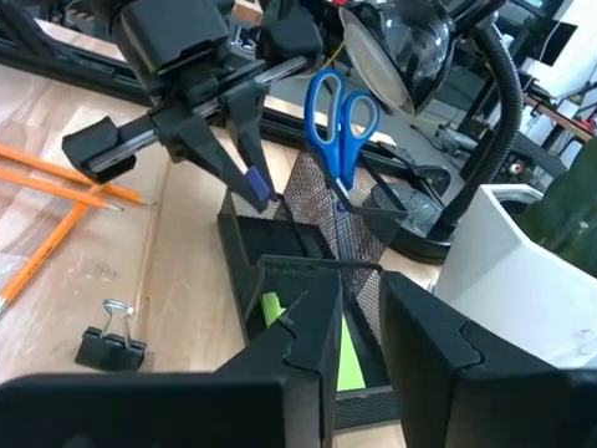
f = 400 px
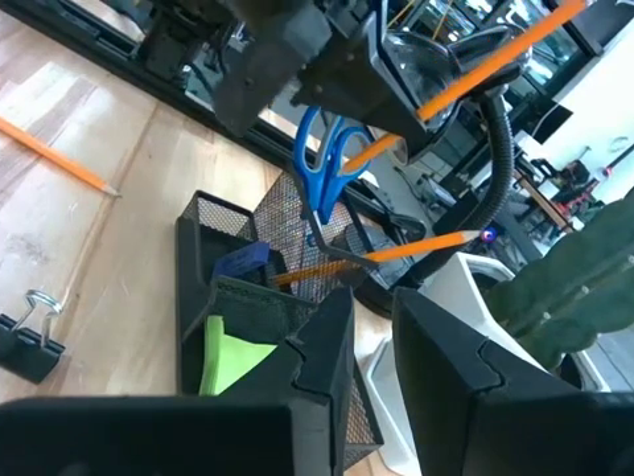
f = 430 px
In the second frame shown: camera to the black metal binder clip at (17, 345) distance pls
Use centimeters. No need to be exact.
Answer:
approximately 21 cm
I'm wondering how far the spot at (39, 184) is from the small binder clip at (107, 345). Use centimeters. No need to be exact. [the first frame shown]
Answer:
approximately 16 cm
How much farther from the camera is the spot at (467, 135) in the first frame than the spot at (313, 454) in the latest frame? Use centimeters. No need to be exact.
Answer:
383 cm
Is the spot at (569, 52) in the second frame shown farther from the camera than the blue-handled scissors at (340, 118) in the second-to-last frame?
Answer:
yes
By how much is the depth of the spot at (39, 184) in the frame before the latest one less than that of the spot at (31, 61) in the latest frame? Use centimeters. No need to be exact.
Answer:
8 cm
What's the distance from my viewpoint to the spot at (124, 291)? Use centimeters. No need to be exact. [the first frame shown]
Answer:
approximately 28 cm
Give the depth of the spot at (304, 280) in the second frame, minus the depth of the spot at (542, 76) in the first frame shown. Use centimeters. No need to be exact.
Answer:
-303 cm
